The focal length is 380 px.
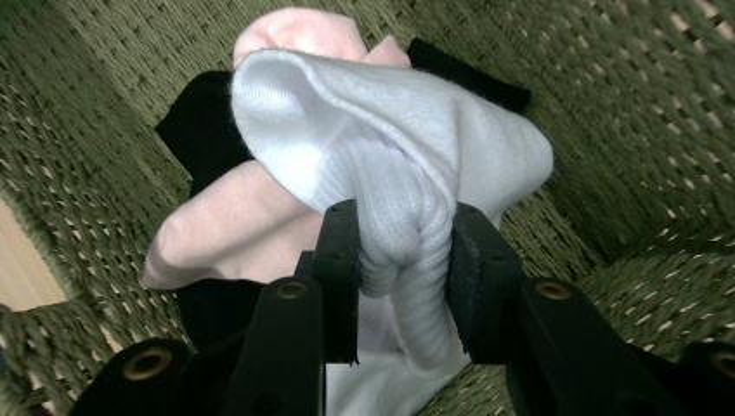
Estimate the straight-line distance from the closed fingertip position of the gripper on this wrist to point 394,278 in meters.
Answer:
0.02

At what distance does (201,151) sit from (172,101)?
45 mm

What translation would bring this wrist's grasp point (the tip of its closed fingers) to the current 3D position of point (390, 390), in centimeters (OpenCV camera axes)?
(0.1, 7.0, 4.5)

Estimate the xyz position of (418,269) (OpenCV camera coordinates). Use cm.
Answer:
(1.3, 1.5, 9.4)

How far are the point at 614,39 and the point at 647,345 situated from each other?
4.70 inches

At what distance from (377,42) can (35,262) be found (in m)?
0.27

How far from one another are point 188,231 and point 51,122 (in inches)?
5.39

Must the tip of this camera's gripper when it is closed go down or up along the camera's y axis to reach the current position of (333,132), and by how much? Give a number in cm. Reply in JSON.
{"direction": "up", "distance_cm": 3.1}

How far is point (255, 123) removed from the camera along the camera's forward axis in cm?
12.4

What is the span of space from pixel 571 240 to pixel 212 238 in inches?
7.62

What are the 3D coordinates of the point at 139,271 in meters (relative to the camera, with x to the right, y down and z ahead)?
(-0.130, 0.036, 0.215)

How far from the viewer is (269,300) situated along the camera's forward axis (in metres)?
0.07

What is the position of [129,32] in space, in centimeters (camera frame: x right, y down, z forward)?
(-15.1, -11.1, 23.7)

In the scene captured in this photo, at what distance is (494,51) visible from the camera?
0.705 ft

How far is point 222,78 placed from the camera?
0.719 feet

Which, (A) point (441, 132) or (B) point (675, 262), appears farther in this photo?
(B) point (675, 262)

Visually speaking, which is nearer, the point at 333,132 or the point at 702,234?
the point at 333,132

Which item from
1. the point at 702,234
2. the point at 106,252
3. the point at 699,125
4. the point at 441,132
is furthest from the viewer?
the point at 106,252

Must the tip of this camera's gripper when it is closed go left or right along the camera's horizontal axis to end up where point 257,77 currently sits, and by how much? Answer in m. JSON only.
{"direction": "left", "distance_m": 0.042}

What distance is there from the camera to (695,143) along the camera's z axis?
0.15 m

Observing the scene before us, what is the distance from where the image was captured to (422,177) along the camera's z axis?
0.10 m

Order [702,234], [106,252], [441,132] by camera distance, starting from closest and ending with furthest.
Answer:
[441,132] → [702,234] → [106,252]

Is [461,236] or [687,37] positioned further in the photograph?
[687,37]

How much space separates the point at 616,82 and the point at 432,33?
10.0cm

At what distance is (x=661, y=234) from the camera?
0.629ft

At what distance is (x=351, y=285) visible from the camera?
0.243ft

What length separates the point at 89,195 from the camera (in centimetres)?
21.9
